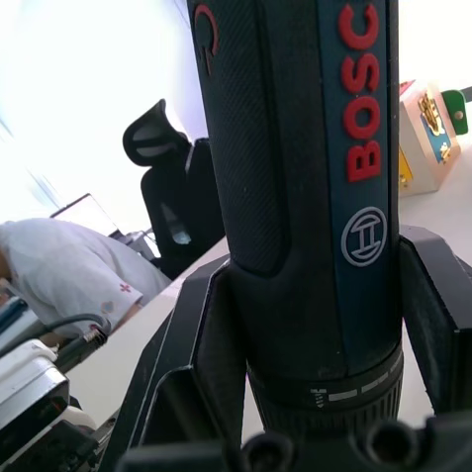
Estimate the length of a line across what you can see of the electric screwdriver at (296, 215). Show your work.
Real size ≈ 3.3 cm
Endpoints: (224, 217), (396, 213)
Size in pixels = √((396 - 224)² + (217 - 213)²) = 172 px
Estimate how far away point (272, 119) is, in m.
0.062
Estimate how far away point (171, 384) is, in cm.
6.0
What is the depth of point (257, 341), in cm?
8.3
